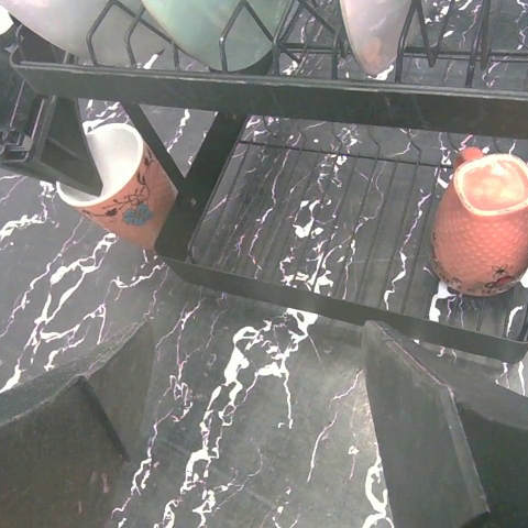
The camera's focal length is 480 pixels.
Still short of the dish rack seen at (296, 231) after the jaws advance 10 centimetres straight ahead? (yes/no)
Yes.

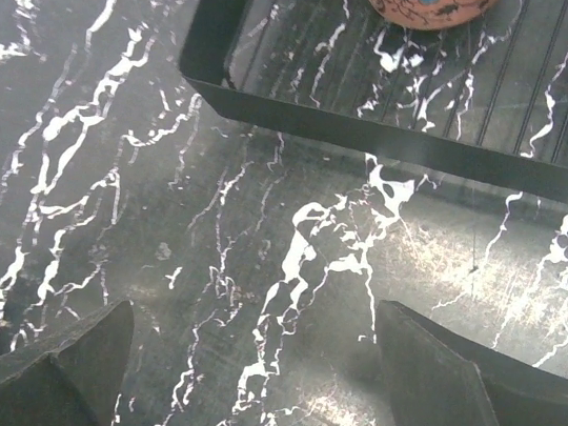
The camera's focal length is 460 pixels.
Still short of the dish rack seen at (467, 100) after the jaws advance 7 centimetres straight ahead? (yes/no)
Yes.

